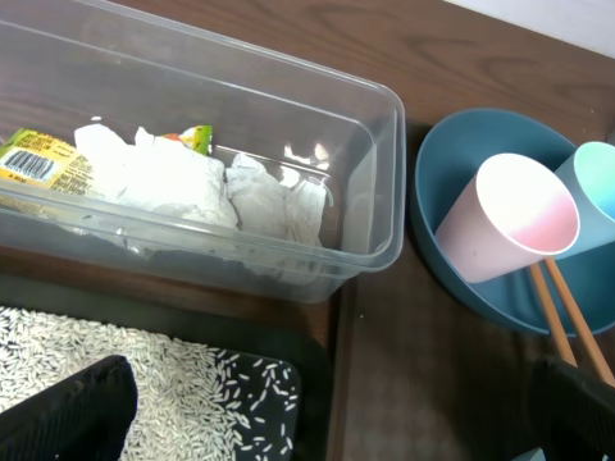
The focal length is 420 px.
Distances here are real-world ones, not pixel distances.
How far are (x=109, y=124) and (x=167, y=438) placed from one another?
0.741 ft

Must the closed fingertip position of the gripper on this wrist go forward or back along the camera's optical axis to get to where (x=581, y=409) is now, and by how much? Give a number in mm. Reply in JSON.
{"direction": "back", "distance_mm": 21}

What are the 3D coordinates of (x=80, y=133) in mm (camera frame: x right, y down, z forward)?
(-143, -61, 268)

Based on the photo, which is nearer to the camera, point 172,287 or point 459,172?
point 172,287

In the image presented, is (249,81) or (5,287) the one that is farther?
(249,81)

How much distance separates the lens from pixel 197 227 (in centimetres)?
19.8

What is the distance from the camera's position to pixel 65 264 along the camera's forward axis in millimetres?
267

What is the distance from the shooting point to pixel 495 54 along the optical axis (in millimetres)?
488

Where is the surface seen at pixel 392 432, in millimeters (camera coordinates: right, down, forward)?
(55, 130, 264)

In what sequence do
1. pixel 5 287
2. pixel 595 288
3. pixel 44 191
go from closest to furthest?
pixel 44 191
pixel 5 287
pixel 595 288

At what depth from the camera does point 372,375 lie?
0.28 metres

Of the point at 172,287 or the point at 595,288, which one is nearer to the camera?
the point at 172,287

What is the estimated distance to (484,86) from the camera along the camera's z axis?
1.492ft

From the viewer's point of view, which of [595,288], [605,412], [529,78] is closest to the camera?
[605,412]

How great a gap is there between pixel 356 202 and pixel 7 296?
0.22 metres

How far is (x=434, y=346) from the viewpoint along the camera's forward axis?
0.976ft

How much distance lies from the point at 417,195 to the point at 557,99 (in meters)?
0.32

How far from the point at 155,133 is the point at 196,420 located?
209 millimetres

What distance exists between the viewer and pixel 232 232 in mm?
202

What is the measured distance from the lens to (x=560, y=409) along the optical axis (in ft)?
0.26

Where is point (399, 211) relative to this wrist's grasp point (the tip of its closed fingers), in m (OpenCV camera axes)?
(0.046, -0.044, 0.131)

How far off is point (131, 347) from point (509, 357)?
26.5 cm

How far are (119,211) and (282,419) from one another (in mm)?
153

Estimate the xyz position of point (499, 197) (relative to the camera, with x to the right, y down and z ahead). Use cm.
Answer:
(14.2, -2.4, 30.0)

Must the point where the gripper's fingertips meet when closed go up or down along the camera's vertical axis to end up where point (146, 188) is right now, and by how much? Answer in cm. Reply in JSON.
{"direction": "up", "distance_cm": 6.0}

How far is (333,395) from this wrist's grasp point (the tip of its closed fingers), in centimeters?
18.3

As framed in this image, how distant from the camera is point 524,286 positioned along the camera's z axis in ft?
1.10
